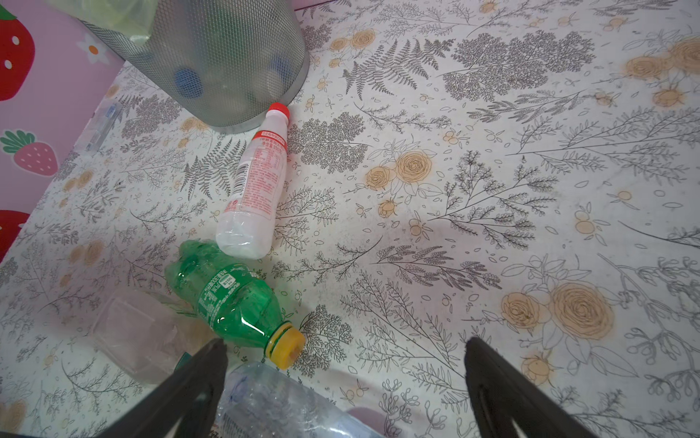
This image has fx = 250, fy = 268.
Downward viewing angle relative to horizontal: 63°
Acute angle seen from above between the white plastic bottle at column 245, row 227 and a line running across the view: 87°
